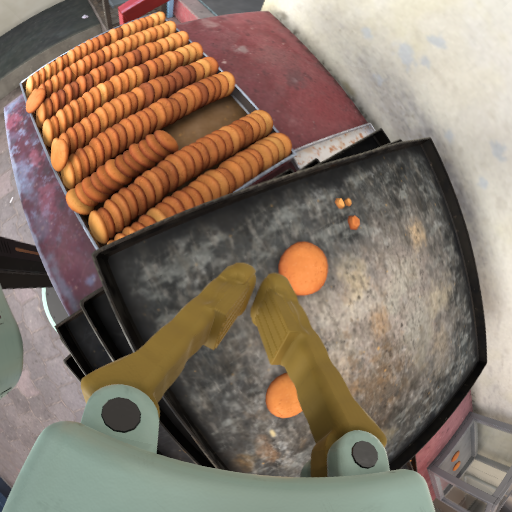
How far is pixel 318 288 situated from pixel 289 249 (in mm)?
43

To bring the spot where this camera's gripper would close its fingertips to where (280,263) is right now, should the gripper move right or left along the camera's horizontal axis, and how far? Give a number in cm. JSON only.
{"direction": "right", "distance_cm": 2.2}

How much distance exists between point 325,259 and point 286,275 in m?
0.041

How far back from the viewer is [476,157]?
0.984 ft

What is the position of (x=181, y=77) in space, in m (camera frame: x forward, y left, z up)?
(0.325, 0.120, 0.288)

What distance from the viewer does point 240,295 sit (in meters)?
0.107

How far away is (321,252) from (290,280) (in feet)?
0.129

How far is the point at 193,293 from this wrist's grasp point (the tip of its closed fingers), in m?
0.078

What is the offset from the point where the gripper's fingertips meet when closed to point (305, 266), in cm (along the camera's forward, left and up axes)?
(7.5, -4.3, 1.0)

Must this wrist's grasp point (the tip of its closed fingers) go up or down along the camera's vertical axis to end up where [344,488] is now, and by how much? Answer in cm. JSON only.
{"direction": "down", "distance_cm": 2.7}

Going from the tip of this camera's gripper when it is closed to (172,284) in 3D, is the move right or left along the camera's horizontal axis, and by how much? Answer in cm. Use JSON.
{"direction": "left", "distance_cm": 6.4}

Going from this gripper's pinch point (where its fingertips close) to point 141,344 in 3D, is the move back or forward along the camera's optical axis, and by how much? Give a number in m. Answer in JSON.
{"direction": "forward", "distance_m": 0.042}

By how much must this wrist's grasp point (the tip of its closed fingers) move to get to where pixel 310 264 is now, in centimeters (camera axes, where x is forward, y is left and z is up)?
(7.7, -4.8, 1.1)

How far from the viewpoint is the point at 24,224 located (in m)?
0.861

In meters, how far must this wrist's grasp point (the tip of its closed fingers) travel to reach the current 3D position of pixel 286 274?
0.078

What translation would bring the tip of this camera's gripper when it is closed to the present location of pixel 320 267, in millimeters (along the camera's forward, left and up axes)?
(79, -57, 8)

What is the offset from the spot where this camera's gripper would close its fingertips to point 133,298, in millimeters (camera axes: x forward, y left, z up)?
(46, 95, -15)

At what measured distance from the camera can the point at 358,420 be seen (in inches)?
2.52

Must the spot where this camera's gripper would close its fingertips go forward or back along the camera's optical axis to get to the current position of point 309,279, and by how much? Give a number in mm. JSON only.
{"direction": "forward", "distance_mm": 75}

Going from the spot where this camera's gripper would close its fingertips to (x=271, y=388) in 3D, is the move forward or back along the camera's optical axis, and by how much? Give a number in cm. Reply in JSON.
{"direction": "forward", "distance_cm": 6.2}
